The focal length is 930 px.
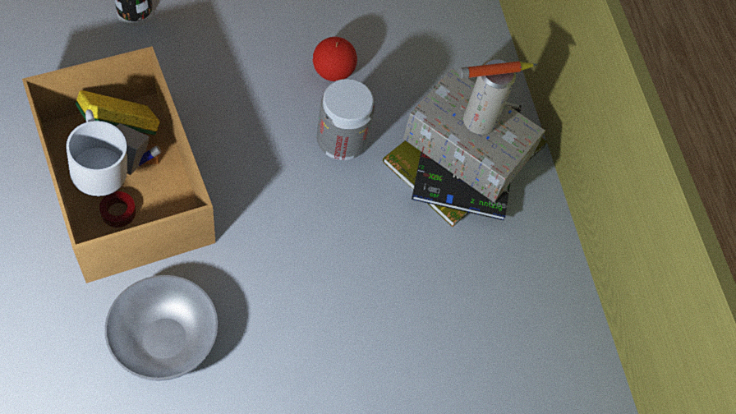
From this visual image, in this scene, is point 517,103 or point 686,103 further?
point 686,103

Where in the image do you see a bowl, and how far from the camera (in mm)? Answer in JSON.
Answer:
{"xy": [161, 328], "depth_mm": 1365}

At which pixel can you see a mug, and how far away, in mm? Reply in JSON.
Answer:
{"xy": [97, 154], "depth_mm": 1390}

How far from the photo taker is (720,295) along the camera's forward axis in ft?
3.703

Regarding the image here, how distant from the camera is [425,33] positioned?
1.682 meters

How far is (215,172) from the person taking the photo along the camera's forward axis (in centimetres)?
150.1

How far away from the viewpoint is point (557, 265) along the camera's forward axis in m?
1.490

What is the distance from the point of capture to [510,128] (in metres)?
1.483

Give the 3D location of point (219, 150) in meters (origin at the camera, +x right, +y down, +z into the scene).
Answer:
(-0.242, -0.092, 1.521)

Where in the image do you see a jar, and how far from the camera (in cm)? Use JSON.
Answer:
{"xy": [345, 119], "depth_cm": 143.3}

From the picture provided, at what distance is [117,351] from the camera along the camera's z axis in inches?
51.69

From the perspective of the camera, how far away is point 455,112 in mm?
1486

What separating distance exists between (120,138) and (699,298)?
0.820m

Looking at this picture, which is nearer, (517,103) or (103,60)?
(103,60)

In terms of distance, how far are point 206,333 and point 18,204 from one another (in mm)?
367

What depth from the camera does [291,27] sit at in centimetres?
165.4

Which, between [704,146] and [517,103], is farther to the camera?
[704,146]

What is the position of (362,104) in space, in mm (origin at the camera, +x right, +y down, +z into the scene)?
(-8, -159, 1449)

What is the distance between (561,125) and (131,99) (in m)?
0.711

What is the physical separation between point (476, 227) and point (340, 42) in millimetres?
385
